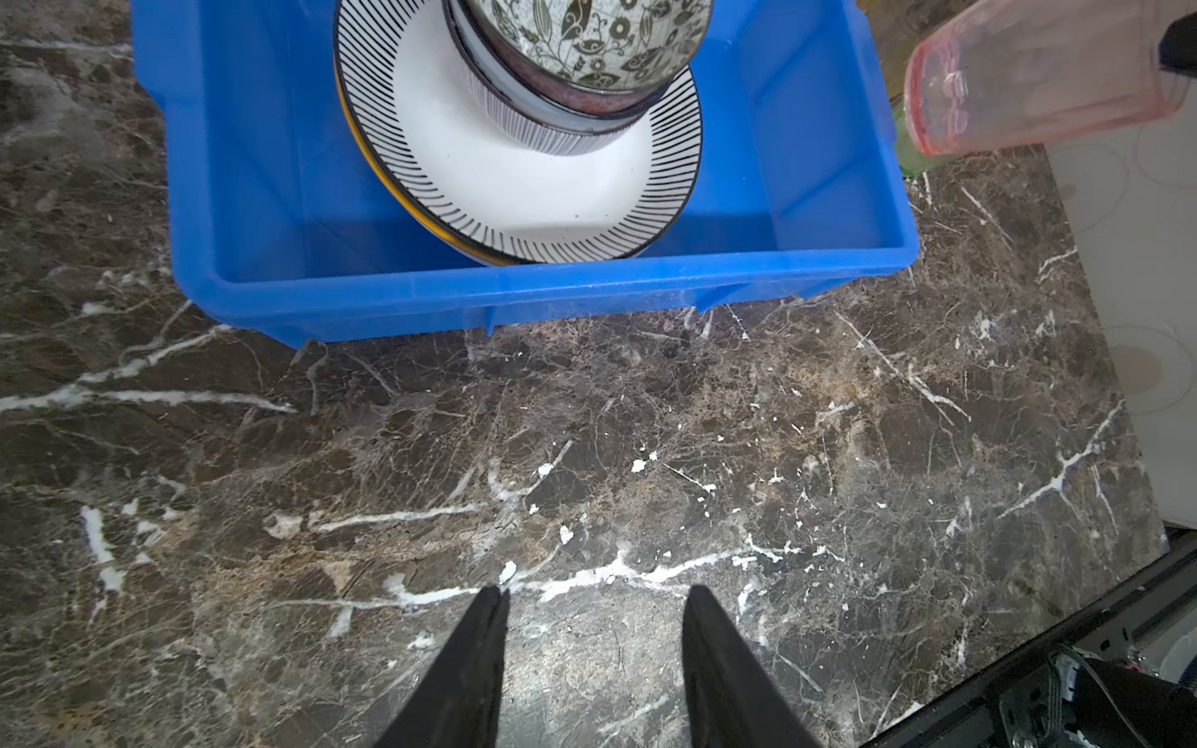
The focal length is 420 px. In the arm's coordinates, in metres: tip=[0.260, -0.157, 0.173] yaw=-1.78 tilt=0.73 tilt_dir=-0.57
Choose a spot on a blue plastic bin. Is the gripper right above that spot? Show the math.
Blue plastic bin: at (301, 255)
Spot straight below the gripper: (504, 526)
Offset right in the image: about -0.116 m
Offset up in the image: about 0.138 m
Image right, in the arm's axes = (cos(yaw), sin(yaw)) = (cos(-1.78), sin(-1.78)) = (-0.208, -0.978)
Image up, in the arm's axes = (-sin(yaw), cos(yaw)) = (0.978, -0.208)
Move = offset right * image right + offset up * image up = -0.116 * (-0.208, -0.978) + 0.138 * (0.978, -0.208) = (0.159, 0.085) m
Target = tip + move = (0.260, -0.157) + (0.159, 0.085) = (0.419, -0.072) m
Length of the move = sqrt(0.159^2 + 0.085^2) = 0.180 m
Lined up (within 0.02 m)? 0.180 >= 0.02, so no
